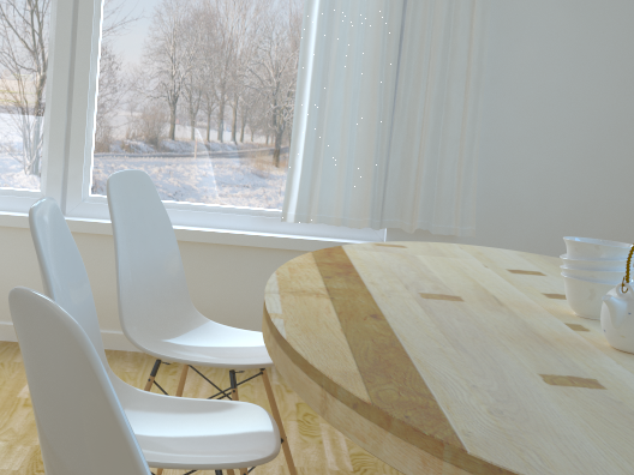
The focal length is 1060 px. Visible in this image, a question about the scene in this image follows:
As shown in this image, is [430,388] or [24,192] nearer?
[430,388]

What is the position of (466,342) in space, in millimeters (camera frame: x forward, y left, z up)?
(1905, -261, -185)

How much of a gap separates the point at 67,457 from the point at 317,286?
1.23m

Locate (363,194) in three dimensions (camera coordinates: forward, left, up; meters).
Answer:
(4.30, -0.18, 0.17)

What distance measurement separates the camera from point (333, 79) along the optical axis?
4.26m

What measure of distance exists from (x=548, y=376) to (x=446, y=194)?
269 centimetres

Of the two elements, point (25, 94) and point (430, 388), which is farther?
point (25, 94)

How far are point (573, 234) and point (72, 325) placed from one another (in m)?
3.72

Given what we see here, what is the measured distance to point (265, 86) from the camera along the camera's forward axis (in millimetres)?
4442

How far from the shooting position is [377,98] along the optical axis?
4.26 metres

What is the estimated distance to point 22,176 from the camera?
14.5 feet

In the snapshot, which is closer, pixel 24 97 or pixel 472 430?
pixel 472 430

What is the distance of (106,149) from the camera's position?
4435 millimetres

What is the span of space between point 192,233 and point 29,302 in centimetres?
323

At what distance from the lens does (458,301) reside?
7.52ft

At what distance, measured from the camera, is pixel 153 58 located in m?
4.40

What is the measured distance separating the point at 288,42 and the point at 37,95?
1078mm

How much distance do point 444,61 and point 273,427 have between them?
8.22ft

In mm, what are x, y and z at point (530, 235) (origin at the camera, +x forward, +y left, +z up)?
(4509, -881, 9)

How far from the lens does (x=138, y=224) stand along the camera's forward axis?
283 cm

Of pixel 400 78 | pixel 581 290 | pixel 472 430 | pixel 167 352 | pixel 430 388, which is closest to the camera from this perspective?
pixel 472 430

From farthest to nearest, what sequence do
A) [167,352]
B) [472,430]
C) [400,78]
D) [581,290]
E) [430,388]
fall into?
[400,78], [167,352], [581,290], [430,388], [472,430]

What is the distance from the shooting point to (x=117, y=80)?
14.4 ft
